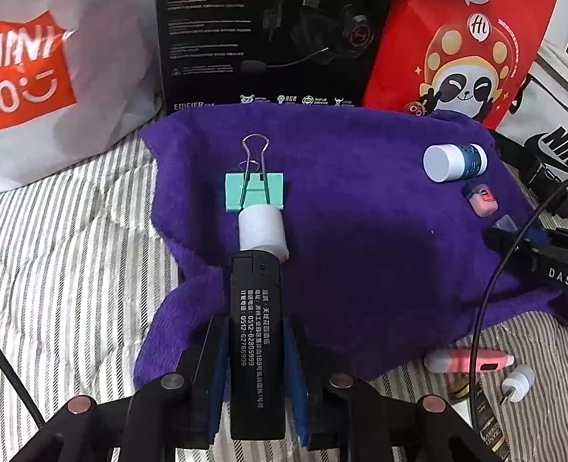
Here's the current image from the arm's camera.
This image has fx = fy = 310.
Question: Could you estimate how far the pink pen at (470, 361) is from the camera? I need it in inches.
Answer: roughly 6.5 inches

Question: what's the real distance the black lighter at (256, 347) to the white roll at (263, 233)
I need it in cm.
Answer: roughly 8.2 centimeters

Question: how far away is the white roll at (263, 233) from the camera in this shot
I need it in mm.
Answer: roughly 179 millimeters

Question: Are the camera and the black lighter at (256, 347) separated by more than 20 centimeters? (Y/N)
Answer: N

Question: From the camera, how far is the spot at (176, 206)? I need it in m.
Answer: roughly 0.175 meters

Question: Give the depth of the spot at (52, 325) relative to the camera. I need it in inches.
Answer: roughly 6.0 inches

